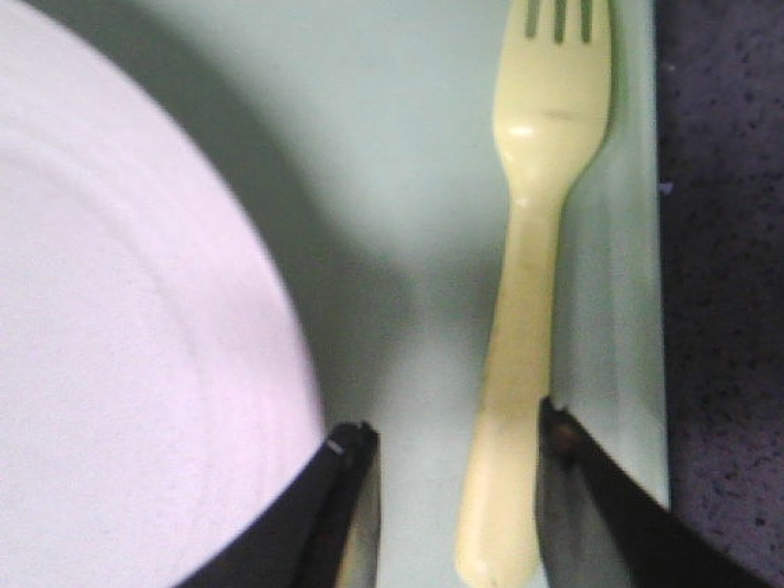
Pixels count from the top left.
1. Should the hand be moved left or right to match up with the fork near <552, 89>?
That's right.
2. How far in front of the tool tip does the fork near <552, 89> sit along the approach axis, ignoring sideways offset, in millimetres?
Something like 63 mm.
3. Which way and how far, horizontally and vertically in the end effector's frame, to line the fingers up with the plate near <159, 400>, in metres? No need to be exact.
It's 0.08 m to the left and 0.02 m down.
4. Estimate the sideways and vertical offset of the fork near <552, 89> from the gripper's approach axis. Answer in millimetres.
To center the fork near <552, 89> on the tool axis, the gripper moves 22 mm to the right and 57 mm up.
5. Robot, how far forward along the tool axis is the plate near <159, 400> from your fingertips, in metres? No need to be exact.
Around 0.06 m to go.
